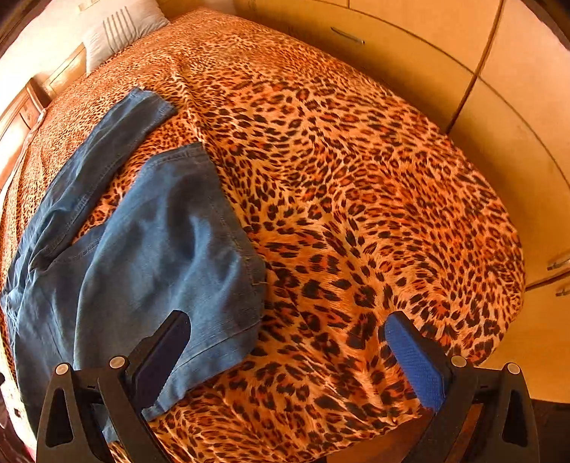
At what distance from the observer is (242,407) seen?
0.148 m

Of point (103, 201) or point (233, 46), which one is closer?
point (103, 201)

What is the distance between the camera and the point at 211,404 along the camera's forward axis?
150 millimetres

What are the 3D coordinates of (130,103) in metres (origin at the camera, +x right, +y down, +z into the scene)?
(-0.320, -0.272, 0.352)

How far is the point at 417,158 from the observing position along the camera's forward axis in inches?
9.60

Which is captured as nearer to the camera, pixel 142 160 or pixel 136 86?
pixel 142 160

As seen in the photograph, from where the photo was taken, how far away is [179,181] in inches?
8.13

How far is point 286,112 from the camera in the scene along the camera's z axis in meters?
0.298

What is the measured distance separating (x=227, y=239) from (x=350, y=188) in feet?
0.445

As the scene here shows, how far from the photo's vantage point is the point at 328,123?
281 mm

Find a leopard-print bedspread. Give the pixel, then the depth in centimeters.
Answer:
[357,211], 22.5 centimeters

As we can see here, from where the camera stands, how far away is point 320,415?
141mm

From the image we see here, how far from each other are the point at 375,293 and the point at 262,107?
28.7 centimetres

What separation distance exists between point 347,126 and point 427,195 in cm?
13.4

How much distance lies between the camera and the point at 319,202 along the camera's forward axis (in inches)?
9.17

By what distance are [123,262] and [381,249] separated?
9.83 inches

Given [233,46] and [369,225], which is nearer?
[369,225]

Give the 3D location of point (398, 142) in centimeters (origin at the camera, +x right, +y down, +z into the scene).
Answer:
(14.5, -11.5, 25.8)
